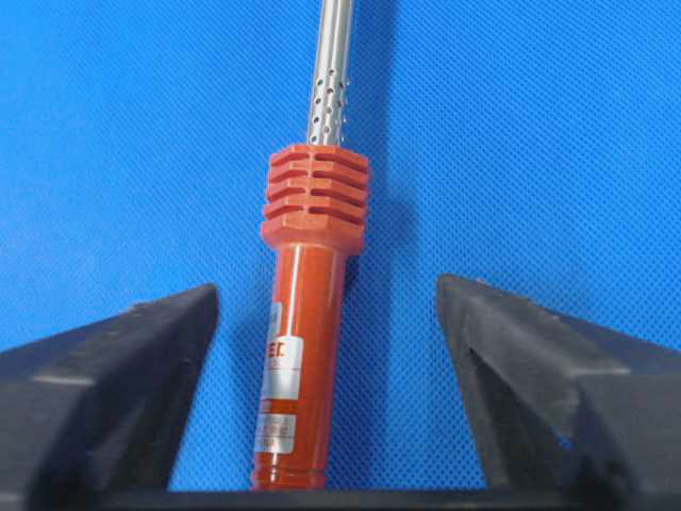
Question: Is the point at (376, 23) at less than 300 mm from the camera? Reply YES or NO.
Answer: YES.

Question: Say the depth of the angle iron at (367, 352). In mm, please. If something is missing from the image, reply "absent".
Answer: absent

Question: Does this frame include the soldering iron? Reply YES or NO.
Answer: YES.

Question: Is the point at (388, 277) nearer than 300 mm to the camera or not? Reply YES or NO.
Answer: YES.

